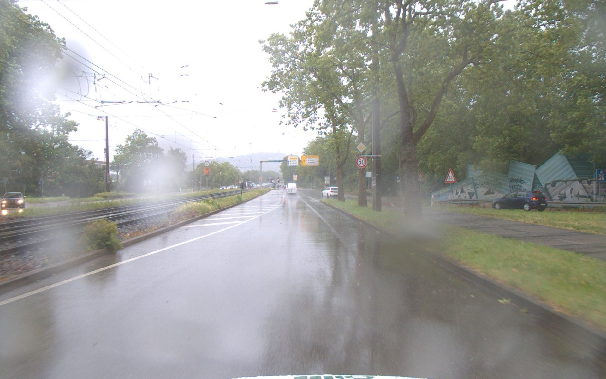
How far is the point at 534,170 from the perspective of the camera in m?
42.0

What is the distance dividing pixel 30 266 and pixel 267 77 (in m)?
23.5

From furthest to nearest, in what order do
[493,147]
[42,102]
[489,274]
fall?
[42,102]
[493,147]
[489,274]

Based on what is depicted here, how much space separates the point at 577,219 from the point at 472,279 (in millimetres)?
16130

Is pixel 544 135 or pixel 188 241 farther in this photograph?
pixel 544 135

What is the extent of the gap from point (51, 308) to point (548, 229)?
1646 centimetres

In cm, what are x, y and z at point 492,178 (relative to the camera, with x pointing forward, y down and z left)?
(4610, -71, -1666)

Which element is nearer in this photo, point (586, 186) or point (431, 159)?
point (586, 186)

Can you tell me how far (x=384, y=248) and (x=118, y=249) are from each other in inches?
740

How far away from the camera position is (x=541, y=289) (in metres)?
6.76

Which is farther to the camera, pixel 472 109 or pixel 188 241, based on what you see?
pixel 472 109

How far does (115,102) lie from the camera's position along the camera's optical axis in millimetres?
27611

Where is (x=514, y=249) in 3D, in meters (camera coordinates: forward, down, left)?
(11.22, 1.33, -4.55)

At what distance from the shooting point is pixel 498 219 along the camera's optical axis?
23092 mm

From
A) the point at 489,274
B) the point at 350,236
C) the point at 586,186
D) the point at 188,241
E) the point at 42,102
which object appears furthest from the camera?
the point at 42,102

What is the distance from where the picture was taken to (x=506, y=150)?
148 ft

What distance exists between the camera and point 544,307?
6257 millimetres

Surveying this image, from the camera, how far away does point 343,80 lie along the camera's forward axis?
32265 mm

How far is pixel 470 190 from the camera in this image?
1897 inches

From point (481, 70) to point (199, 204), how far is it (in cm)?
1515

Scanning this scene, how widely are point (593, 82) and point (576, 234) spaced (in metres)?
22.7

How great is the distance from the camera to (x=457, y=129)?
60848 millimetres

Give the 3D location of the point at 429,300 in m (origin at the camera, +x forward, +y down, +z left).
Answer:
(6.89, 1.47, -1.65)
